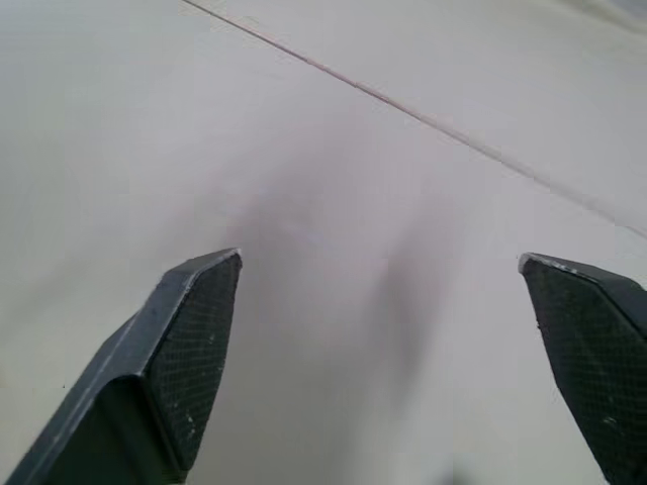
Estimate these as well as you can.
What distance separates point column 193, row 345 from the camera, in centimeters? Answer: About 7.0 cm
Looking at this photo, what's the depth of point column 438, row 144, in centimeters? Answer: About 21.1 cm
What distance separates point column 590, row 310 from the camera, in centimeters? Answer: About 7.2 cm
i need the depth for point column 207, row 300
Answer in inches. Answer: About 3.1 in
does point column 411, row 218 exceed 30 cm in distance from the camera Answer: No
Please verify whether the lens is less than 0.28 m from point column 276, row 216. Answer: Yes
